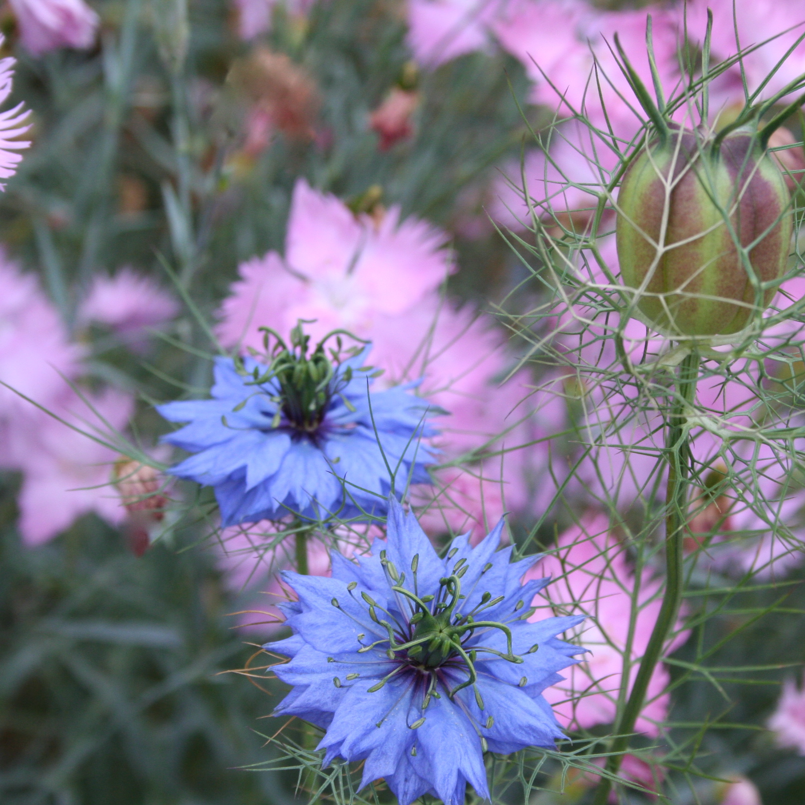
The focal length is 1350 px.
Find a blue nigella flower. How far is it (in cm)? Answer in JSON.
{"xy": [302, 436], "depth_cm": 19.5}
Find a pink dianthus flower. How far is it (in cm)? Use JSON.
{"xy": [604, 628], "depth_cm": 22.4}
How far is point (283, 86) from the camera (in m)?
0.278
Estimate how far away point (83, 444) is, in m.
0.306
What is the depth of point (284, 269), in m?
0.256
